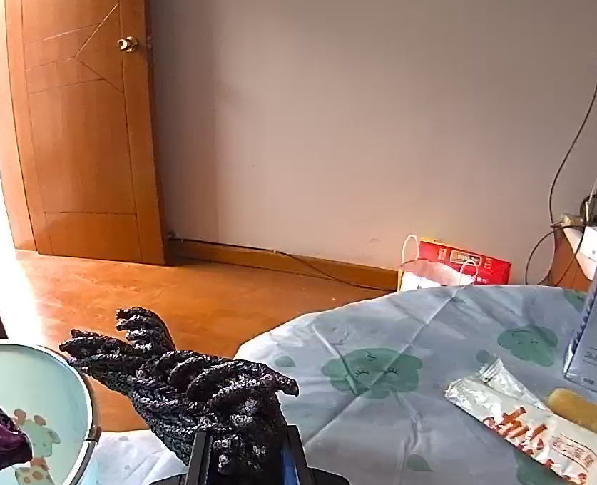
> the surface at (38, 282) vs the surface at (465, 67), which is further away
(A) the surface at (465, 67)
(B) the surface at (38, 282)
B
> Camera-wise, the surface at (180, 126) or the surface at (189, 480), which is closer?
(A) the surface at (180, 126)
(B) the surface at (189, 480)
B
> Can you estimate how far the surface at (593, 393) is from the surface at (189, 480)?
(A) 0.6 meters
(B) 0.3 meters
B
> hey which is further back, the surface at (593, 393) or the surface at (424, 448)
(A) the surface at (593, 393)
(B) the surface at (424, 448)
A
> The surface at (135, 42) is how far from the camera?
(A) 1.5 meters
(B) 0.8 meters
A
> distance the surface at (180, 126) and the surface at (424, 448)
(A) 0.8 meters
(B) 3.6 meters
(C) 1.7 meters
C
